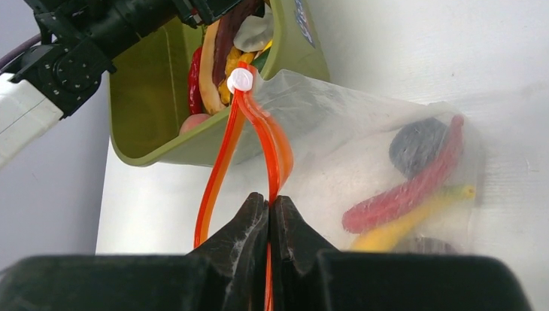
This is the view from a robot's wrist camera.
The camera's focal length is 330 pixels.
Depth comparison of pixel x=268, y=207 and pixel x=101, y=156: the farther is pixel x=101, y=156.
In this photo, of pixel x=66, y=240 and pixel x=289, y=60, the one closer to the camera is pixel x=289, y=60.
The estimated depth of pixel x=27, y=230 from the camera is sixty-five centimetres.
